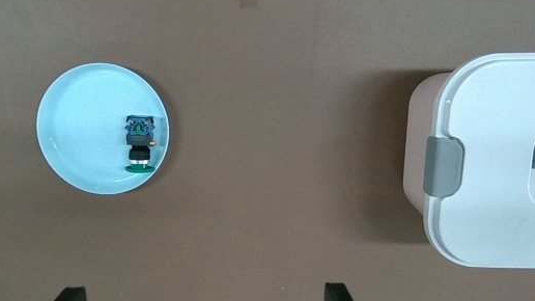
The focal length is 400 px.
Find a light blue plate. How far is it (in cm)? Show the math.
Pixel: (86, 106)
Edge pixels: (102, 63), (102, 193)
Apparent size = 193 - 63 = 130 px
Actual size ≈ 18.3 cm
Depth = focal length * actual size / apparent size = 400 * 18.3 / 130 = 56.3 cm
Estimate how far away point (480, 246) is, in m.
0.441
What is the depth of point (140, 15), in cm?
54.7
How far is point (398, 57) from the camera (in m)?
0.556
